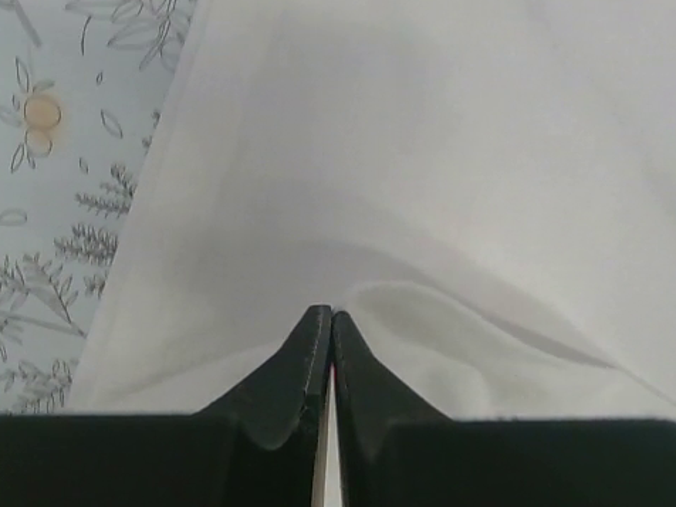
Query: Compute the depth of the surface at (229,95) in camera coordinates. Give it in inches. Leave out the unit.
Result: 7.0
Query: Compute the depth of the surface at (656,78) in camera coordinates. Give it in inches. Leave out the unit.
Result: 6.5
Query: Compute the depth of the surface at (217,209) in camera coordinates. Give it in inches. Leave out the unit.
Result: 7.3
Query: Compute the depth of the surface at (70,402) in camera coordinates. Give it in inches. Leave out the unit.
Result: 8.2
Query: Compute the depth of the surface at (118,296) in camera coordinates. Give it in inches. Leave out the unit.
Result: 7.7
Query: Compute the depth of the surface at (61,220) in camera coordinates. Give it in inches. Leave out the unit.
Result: 7.5
